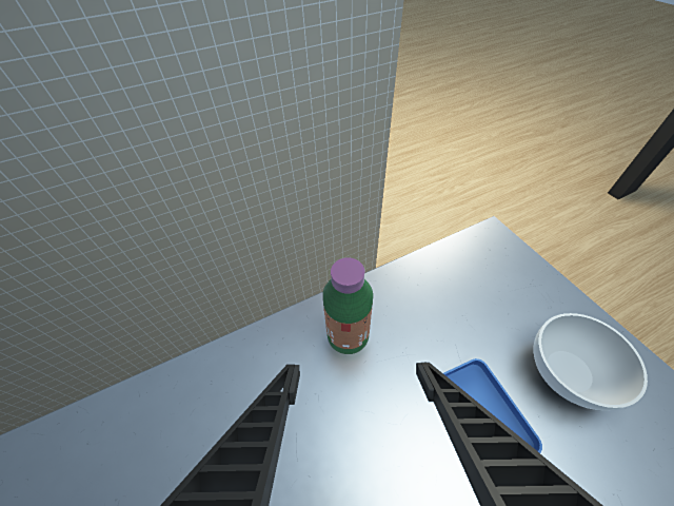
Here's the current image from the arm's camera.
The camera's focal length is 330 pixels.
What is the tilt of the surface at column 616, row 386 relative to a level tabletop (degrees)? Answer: 53
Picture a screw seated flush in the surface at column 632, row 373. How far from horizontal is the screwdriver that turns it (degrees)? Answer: 11
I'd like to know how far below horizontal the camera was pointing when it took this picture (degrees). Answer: 51
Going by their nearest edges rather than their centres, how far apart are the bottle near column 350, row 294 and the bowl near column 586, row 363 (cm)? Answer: 16.8
